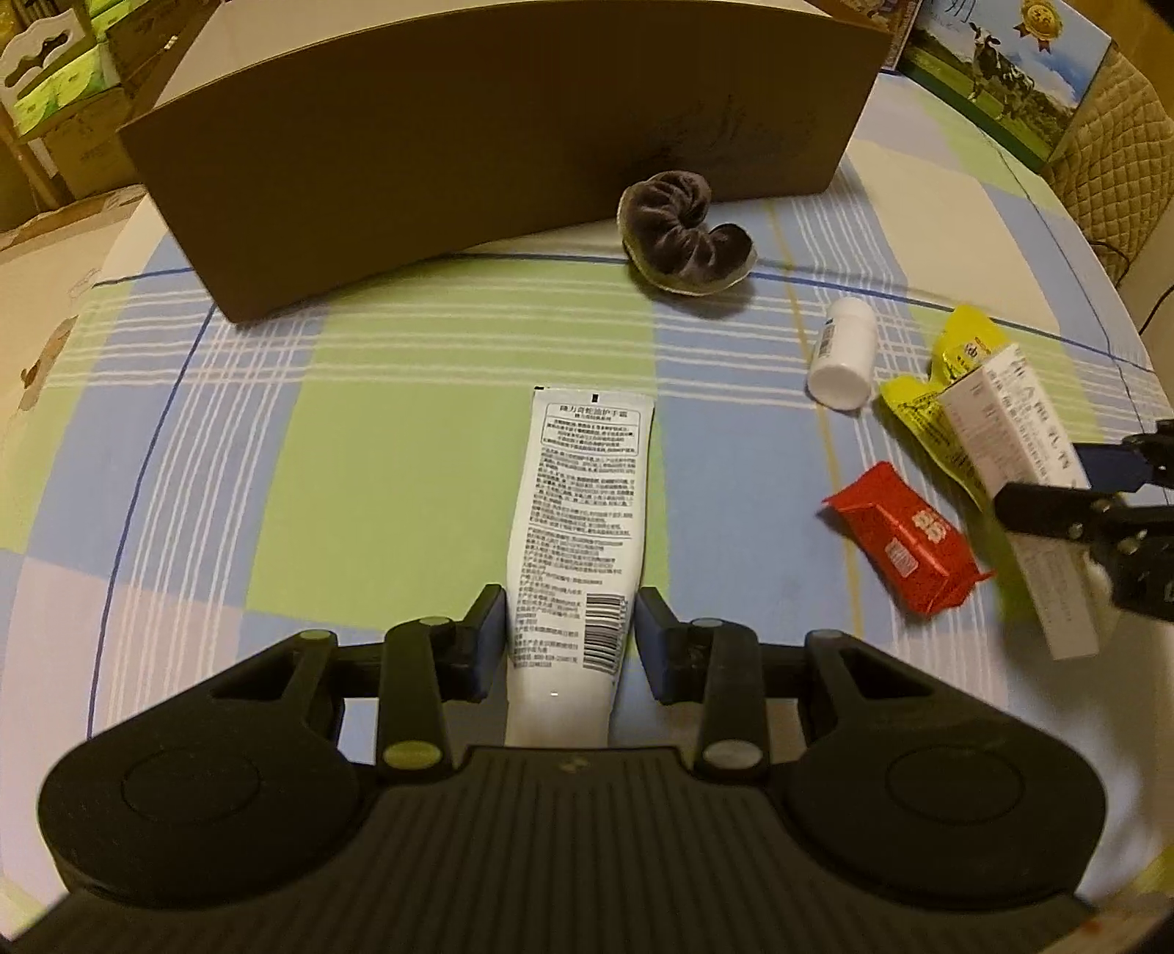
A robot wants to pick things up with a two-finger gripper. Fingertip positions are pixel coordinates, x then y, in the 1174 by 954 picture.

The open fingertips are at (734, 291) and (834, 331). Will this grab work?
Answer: No

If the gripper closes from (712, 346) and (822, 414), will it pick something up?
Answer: No

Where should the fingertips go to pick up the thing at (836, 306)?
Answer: [[786, 340], [883, 380]]

